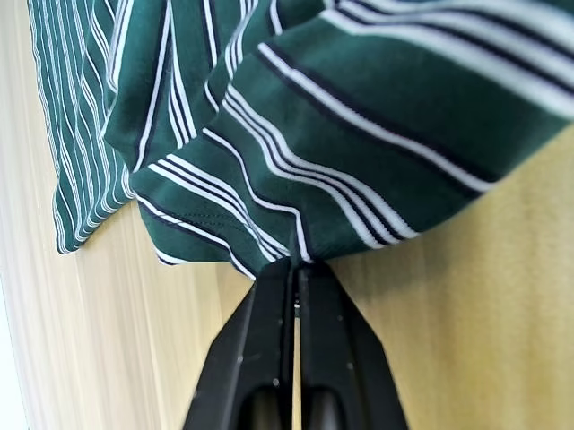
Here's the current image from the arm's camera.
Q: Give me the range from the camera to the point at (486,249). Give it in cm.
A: Approximately 6.6 cm.
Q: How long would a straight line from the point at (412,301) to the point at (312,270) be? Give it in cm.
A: Roughly 3.0 cm.
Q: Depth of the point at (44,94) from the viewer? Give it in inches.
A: Close to 9.8 in.
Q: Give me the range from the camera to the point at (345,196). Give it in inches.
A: It's about 2.8 in away.
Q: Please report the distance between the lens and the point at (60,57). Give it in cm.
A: Maybe 21.9 cm.
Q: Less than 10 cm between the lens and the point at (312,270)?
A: Yes
